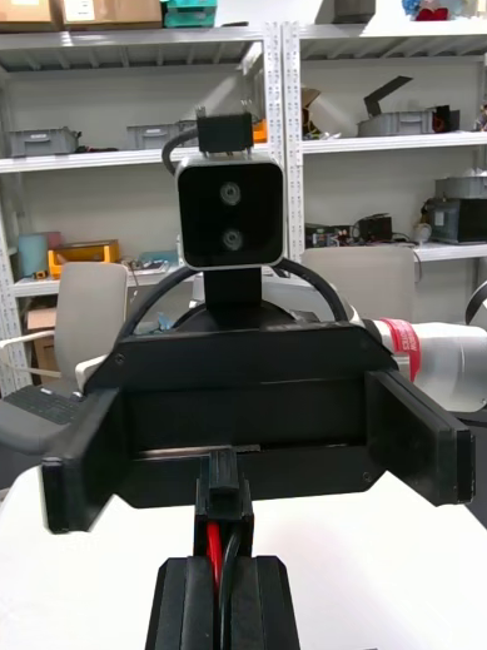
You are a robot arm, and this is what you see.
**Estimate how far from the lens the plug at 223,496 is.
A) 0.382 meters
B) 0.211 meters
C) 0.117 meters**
C

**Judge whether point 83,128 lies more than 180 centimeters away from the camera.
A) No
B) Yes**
B

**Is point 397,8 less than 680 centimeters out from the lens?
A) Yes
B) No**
A

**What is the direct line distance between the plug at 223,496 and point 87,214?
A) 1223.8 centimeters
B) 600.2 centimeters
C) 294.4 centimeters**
C

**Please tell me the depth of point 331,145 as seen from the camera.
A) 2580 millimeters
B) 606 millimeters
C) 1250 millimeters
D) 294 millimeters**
A

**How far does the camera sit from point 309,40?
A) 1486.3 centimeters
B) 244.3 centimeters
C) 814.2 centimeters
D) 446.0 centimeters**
B

